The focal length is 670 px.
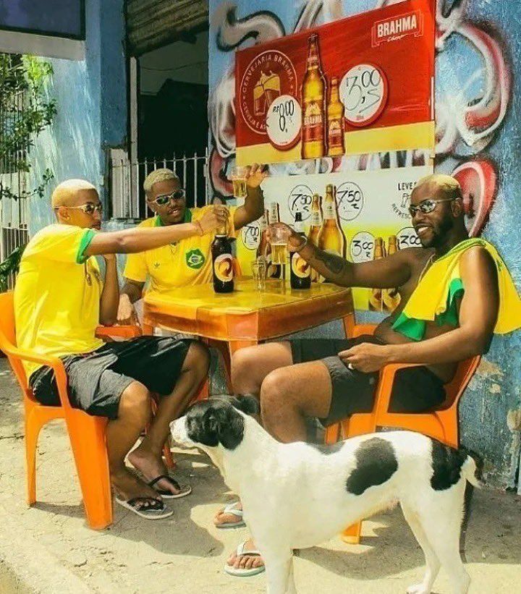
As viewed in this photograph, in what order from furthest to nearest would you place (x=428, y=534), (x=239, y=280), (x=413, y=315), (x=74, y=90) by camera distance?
(x=74, y=90) > (x=239, y=280) > (x=413, y=315) > (x=428, y=534)

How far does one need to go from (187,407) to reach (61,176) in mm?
4185

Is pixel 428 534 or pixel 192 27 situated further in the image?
pixel 192 27

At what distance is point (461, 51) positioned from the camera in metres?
3.41

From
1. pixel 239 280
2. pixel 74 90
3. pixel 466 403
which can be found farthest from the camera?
pixel 74 90

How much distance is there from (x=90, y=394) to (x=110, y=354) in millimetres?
359

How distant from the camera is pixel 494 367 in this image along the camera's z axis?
342 centimetres

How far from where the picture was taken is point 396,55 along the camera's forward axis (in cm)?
368

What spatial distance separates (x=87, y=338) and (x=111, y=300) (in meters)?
0.35

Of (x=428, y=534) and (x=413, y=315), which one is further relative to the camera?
(x=413, y=315)

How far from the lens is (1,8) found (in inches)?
222

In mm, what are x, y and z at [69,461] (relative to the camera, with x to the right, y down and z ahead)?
(-1104, 955, 3900)

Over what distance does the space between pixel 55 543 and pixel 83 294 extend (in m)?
1.17

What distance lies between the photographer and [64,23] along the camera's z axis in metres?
6.14

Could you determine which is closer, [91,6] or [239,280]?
[239,280]

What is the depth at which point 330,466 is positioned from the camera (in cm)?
226

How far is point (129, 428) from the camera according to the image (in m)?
3.07

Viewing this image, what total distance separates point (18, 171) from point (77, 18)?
2.17m

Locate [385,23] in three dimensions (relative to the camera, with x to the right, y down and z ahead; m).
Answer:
(0.69, -1.51, 3.72)

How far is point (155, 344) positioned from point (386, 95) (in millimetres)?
1861

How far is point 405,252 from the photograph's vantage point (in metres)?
3.35

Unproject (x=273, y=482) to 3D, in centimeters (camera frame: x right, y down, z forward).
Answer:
(4, 61, 220)

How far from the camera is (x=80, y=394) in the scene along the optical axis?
304 cm
